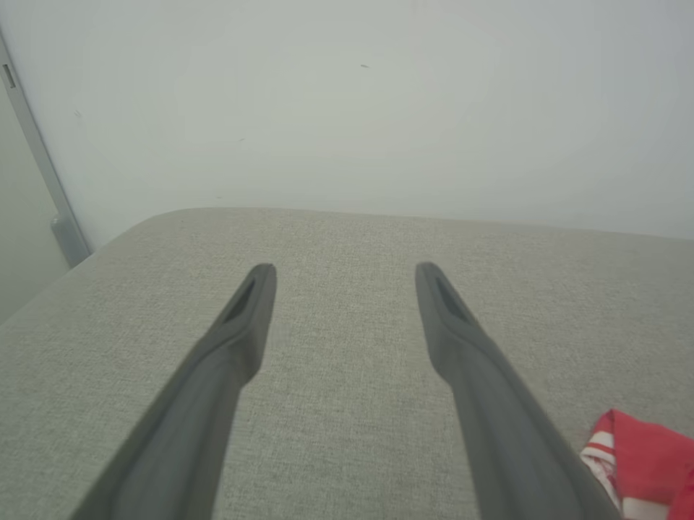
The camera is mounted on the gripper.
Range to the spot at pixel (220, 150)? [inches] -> It's about 24.4 in away.
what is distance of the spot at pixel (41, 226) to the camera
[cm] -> It's 70.8 cm away.
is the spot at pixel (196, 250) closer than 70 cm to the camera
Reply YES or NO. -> YES
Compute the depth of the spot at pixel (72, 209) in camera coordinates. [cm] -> 76.0 cm or so.
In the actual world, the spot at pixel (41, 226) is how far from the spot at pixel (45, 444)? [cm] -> It's about 68.7 cm.
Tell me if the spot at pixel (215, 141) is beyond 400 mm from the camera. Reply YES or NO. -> YES
